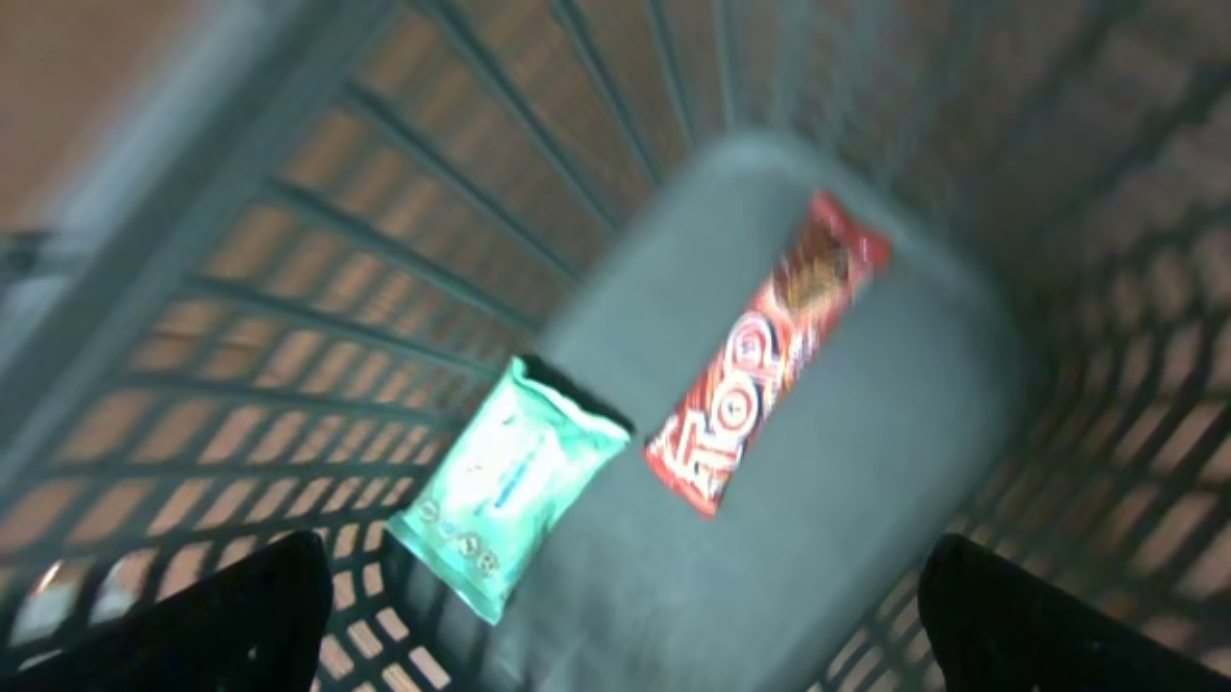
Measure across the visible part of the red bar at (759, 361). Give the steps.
Actual size ≈ 18.2 cm
Endpoints: (672, 489), (856, 221)
Size in the image = √((856 − 672)² + (489 − 221)²) = 325 px
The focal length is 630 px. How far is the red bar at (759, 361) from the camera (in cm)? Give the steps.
Depth = focal length × actual size ÷ size in the image = 630 × 18.2 ÷ 325 = 35.3 cm
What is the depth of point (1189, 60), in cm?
17.8
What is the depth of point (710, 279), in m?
0.362
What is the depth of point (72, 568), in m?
0.221
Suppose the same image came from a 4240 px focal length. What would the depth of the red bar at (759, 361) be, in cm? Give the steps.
Depth = focal length × actual size ÷ size in the image = 4240 × 18.2 ÷ 325 = 237.4 cm
